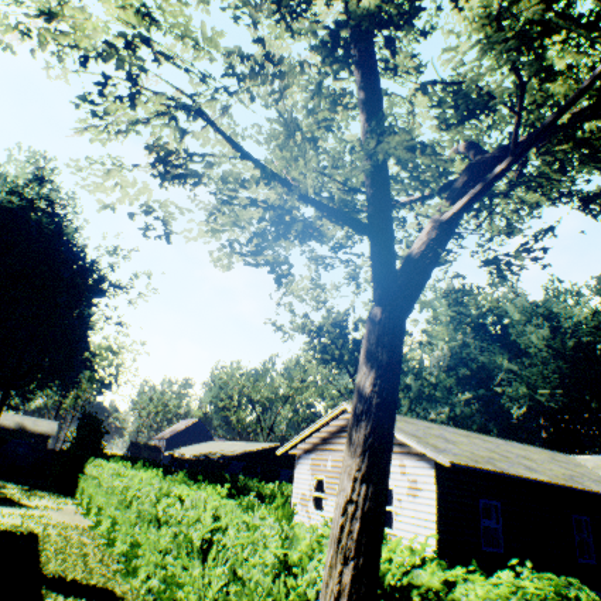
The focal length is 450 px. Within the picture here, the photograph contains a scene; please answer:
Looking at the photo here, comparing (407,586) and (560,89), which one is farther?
(560,89)

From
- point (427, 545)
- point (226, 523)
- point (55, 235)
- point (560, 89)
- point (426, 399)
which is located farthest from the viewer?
point (426, 399)

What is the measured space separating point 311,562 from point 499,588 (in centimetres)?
201

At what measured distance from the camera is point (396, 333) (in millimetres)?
5348

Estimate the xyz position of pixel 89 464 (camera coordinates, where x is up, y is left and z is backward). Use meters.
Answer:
(-9.43, 12.39, -27.02)

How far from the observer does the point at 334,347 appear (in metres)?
52.0

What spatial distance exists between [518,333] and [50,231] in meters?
64.8

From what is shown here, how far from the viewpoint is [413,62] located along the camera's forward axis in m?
7.46

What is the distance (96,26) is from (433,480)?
17.2 metres

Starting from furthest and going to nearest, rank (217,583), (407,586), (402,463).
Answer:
(402,463)
(217,583)
(407,586)

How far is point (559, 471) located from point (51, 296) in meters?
48.4

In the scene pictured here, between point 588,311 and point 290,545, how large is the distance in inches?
2984

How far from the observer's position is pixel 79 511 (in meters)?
22.2

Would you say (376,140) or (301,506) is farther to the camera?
(301,506)

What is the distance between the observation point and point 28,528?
1631 cm

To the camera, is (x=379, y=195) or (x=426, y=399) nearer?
(x=379, y=195)

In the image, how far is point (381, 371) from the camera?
5.18m

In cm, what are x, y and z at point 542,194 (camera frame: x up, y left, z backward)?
(278, -615, -1178)

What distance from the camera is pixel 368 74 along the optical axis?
5.14 m

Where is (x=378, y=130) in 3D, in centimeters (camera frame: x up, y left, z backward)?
(193, -87, -498)

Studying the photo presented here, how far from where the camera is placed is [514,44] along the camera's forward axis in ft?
8.33

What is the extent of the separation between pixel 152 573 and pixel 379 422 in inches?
370

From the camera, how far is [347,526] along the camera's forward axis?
15.4 ft
